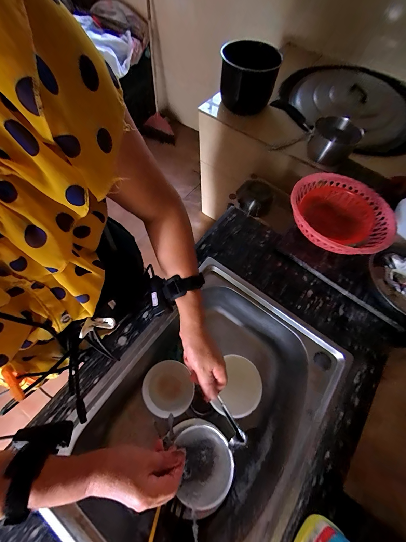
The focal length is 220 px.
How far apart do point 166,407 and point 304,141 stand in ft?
3.208

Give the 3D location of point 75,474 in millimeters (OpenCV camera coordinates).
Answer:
(-162, 259, 282)

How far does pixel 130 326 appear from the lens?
503mm

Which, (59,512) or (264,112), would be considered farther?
(264,112)

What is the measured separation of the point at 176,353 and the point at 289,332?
0.314 metres

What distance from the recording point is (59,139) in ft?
0.533

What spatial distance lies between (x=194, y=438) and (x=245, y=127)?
1089 millimetres

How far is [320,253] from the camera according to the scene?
58.0 cm

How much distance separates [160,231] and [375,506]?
1.810 ft

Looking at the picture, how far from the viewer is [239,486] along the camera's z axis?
48.6cm

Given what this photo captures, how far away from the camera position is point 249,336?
675 millimetres

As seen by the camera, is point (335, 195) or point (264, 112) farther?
point (264, 112)

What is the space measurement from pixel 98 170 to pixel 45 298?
0.600 feet

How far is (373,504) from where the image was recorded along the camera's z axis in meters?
0.351

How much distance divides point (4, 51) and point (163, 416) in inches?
24.83

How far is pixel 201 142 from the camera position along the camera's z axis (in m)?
1.086

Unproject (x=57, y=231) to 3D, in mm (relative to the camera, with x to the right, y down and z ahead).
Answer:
(-141, -38, 214)

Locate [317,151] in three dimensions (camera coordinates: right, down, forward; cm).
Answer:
(41.0, -42.8, 79.5)

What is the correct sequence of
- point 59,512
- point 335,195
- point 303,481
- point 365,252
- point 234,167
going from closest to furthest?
point 59,512, point 303,481, point 365,252, point 335,195, point 234,167

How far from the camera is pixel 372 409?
41.5 centimetres

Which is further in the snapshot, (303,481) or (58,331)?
(303,481)

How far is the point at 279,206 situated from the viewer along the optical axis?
36.64 inches

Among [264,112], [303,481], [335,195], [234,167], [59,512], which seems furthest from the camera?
[234,167]
